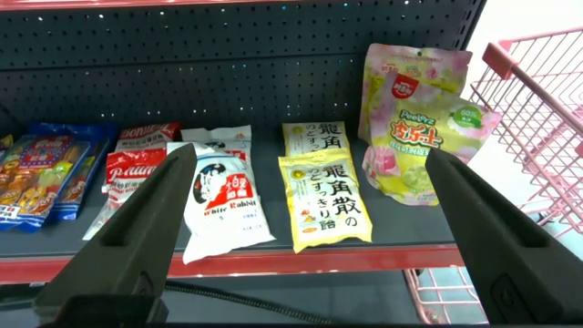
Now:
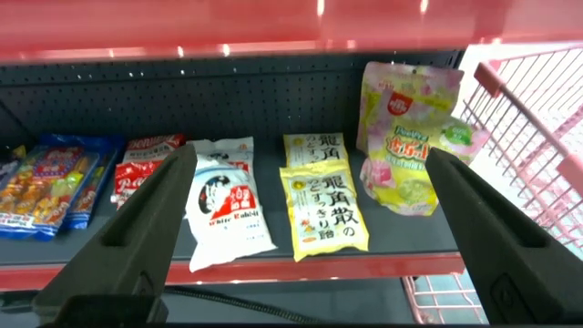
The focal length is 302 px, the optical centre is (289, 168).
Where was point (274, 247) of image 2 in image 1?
[273, 238]
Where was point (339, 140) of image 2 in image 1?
[340, 129]
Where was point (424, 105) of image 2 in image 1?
[431, 87]
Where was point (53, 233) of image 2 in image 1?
[39, 224]
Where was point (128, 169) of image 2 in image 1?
[120, 159]
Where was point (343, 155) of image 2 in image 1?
[345, 143]
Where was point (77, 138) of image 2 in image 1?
[67, 126]
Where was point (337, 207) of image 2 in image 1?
[339, 196]
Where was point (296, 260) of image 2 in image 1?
[296, 251]
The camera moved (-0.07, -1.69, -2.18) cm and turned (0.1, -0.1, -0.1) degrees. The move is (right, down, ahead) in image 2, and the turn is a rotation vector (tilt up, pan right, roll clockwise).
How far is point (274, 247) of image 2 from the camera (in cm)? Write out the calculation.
Same point in image 1: (273, 238)
Lens distortion: small
Without the rotation = (273, 238) rotated by (-0.1, 0.1, 0.1) degrees = (273, 239)
Disparity in y = 239 - 247 = -8 px, too small to triangulate
Depth: about 42.3 cm
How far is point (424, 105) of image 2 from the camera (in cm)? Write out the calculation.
Same point in image 1: (431, 87)
Lens distortion: small
Without the rotation = (431, 87) rotated by (-0.1, 0.1, 0.1) degrees = (432, 88)
Disparity in y = 88 - 105 = -17 px
Pixels from centre = 88 - 168 = -80 px
Depth = (focal length * move down - pixels from centre * move ahead) / disparity = (302 * (-1.69) - (-80) * (-2.18)) / (-17) = (-510.38 - 174.4) / (-17) = -684.78 / (-17) = 40.3 cm
